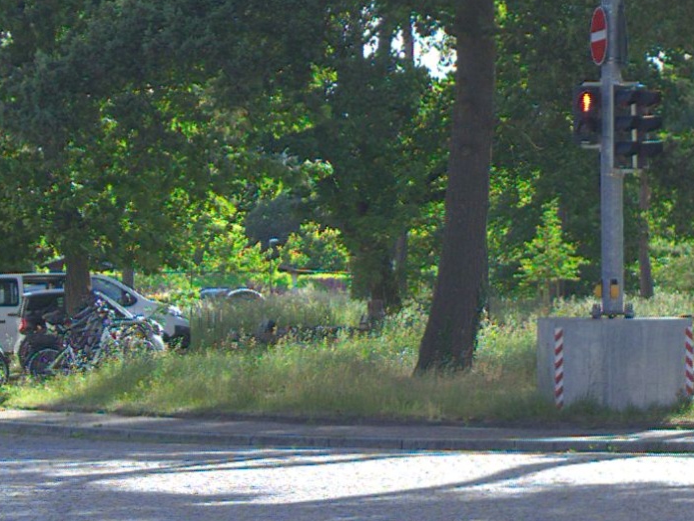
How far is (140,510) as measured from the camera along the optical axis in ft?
76.2

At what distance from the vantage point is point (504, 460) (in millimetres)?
28338

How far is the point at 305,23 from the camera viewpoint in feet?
129

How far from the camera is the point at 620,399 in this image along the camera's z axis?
34.9 metres

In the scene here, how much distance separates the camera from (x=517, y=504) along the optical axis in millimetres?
23542

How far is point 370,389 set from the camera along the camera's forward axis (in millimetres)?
37745

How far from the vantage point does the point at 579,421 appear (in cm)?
3467

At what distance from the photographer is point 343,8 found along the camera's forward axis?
3846cm
